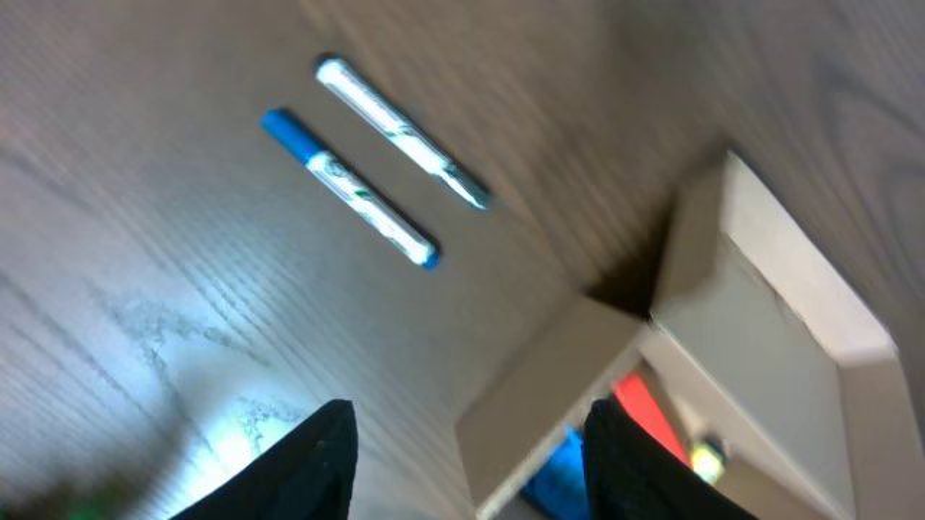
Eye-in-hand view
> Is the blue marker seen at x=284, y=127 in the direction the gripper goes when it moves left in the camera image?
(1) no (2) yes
(2)
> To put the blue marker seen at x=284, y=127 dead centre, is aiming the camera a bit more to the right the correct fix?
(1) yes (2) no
(2)
